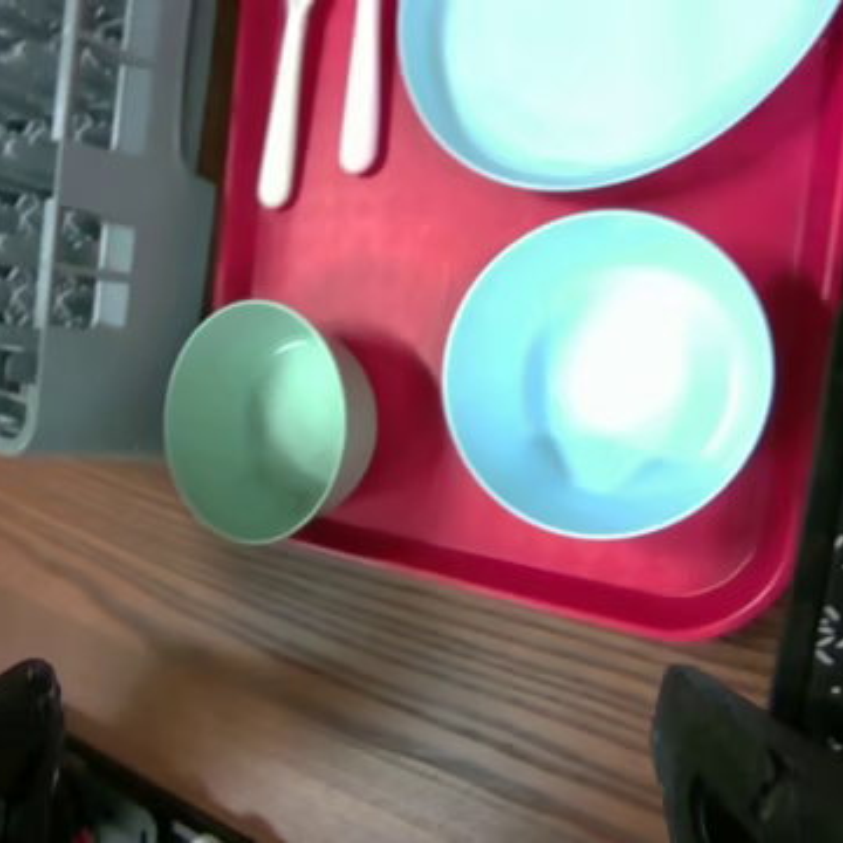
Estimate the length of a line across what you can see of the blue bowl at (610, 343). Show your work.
True size: about 11.8 cm
Edges: (608, 211), (608, 537)
Size in pixels = 537 - 211 = 326 px
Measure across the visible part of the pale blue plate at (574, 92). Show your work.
True size: about 14.8 cm
Edges: (410, 96), (766, 96)
Size in pixels = 766 - 410 = 356 px
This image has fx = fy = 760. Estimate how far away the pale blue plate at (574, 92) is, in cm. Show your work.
Distance from the camera = focal length * true size / size in pixels = 760 * 14.8 / 356 = 31.6 cm
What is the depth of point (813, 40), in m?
0.257
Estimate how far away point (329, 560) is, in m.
0.402
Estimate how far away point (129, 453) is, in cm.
44.3
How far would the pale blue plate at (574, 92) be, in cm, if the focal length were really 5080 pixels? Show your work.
Distance from the camera = focal length * true size / size in pixels = 5080 * 14.8 / 356 = 211.2 cm
